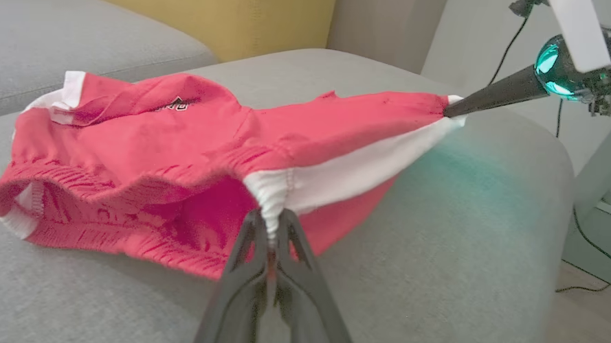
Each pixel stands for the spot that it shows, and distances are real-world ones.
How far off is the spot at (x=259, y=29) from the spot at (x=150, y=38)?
Measured point to point, the spot at (x=150, y=38) and the spot at (x=259, y=29) are 22.0 centimeters apart.

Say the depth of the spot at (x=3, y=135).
The camera sees the spot at (x=3, y=135) at a depth of 27.0 centimeters.

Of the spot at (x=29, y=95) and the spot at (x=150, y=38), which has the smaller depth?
Measured from the camera, the closer of the spot at (x=29, y=95) and the spot at (x=150, y=38) is the spot at (x=29, y=95).

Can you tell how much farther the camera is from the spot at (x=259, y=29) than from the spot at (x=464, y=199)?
Compared with the spot at (x=464, y=199), the spot at (x=259, y=29) is farther from the lens by 40.8 centimeters.

